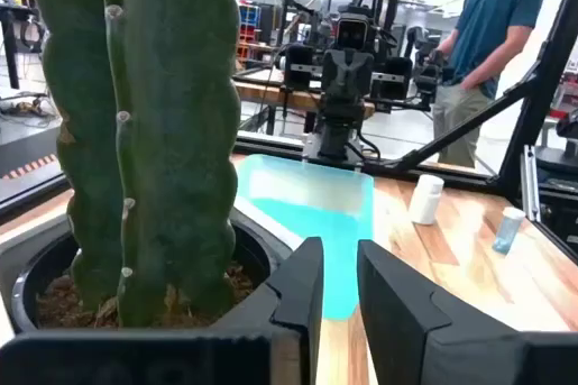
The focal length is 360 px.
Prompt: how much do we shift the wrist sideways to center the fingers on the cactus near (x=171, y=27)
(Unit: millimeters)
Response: left 58 mm

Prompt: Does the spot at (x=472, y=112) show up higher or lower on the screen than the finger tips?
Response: higher

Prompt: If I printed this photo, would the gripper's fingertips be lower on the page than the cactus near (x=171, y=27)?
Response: yes

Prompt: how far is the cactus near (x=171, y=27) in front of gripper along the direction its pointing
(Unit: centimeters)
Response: 4.0 cm

